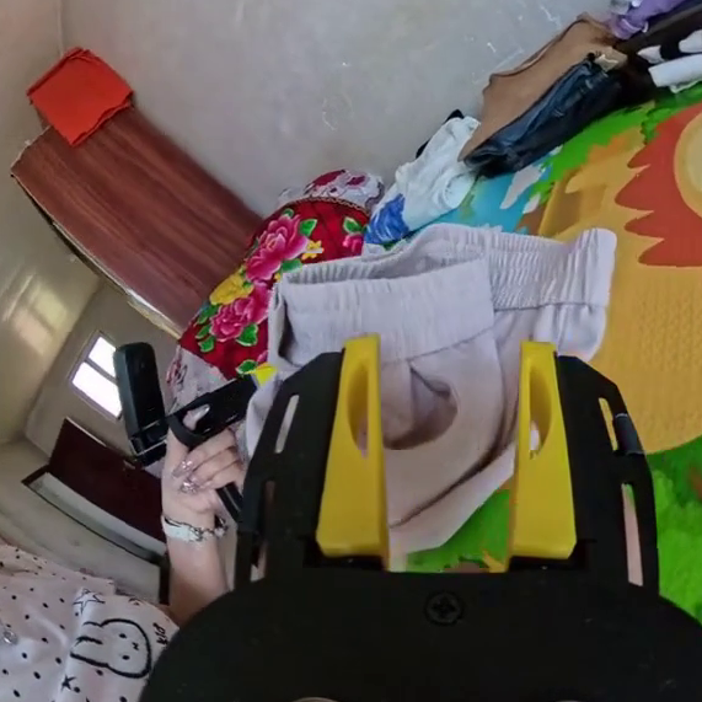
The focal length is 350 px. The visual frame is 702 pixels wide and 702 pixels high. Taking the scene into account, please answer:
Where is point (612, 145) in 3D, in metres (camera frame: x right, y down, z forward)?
(0.271, -0.230, 0.260)

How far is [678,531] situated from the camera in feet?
0.263

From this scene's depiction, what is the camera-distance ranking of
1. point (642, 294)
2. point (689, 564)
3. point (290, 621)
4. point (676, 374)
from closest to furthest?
point (290, 621), point (689, 564), point (676, 374), point (642, 294)

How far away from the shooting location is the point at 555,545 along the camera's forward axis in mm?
51

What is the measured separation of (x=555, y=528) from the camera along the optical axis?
0.054 metres

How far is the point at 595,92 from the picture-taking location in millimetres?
292

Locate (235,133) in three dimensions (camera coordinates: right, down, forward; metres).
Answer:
(-0.492, -0.814, 1.178)

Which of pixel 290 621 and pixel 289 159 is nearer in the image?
pixel 290 621

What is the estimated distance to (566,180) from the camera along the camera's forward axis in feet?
0.996

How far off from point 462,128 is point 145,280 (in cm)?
131.6

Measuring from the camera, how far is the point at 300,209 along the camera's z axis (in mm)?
1001

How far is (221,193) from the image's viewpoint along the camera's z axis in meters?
1.463

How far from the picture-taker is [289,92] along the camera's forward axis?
0.908 m

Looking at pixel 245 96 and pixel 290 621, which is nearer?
pixel 290 621

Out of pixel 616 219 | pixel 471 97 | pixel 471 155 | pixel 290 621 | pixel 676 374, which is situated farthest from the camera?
pixel 471 97

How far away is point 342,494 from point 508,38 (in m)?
0.847

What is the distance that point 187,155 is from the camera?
140.4cm

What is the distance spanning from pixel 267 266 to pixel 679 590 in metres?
1.041

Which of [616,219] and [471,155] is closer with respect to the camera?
[616,219]

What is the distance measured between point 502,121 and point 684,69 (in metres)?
0.288

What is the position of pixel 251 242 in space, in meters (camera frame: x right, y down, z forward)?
(-0.365, -0.373, 1.196)

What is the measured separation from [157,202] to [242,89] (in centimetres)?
62.9

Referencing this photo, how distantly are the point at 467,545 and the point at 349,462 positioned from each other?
0.140m
